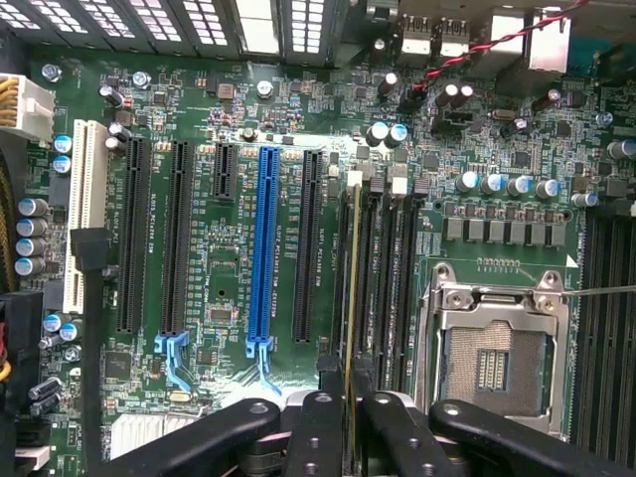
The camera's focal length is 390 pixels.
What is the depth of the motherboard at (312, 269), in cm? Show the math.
Physical size ≈ 26.4 cm
Endpoints: (44, 261), (581, 279)
Size in the image = √((581 − 44)² + (279 − 261)²) = 537 px
Depth = focal length × physical size ÷ size in the image = 390 × 26.4 ÷ 537 = 19.2 cm
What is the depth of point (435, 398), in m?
0.190
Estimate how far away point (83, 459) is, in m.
0.186
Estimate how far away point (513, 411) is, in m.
0.193
